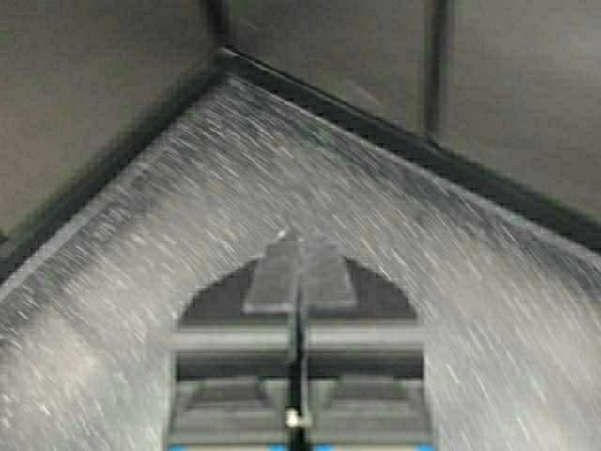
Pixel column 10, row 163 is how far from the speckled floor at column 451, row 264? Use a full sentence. A straight line from the speckled floor at column 451, row 264 to pixel column 10, row 163 would be 81.8 centimeters long.
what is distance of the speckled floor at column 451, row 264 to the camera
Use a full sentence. From where the picture was taken, the speckled floor at column 451, row 264 is about 107.6 centimeters away.
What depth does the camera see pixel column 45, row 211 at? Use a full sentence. Along the camera's viewing axis, pixel column 45, row 211 is 120.9 centimeters out.
